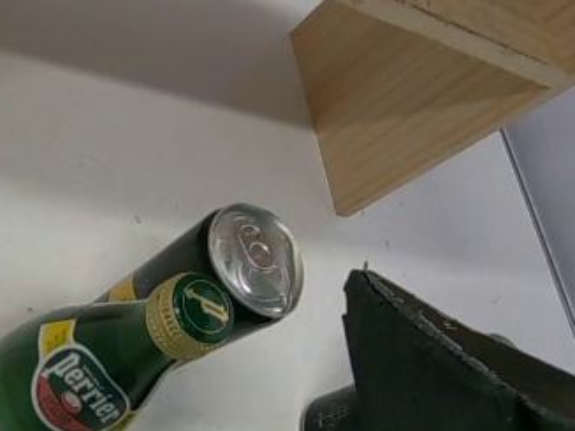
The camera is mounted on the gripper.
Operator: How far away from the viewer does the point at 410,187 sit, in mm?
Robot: Maybe 701 mm.
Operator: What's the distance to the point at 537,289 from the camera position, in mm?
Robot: 776 mm, roughly.
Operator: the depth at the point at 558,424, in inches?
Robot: The depth is 2.9 in.
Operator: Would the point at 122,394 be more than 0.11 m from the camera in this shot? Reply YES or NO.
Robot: YES
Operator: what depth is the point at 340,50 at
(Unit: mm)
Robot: The camera is 627 mm from the point at 340,50.
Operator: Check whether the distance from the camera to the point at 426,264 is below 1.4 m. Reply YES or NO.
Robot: YES
